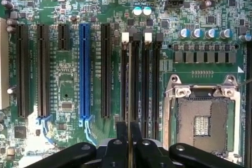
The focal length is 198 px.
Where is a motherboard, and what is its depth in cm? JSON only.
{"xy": [68, 96], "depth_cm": 19.7}
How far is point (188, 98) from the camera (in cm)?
19.3
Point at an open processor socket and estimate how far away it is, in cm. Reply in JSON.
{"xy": [201, 123], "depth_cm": 19.6}
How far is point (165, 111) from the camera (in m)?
0.195
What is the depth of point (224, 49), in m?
0.194
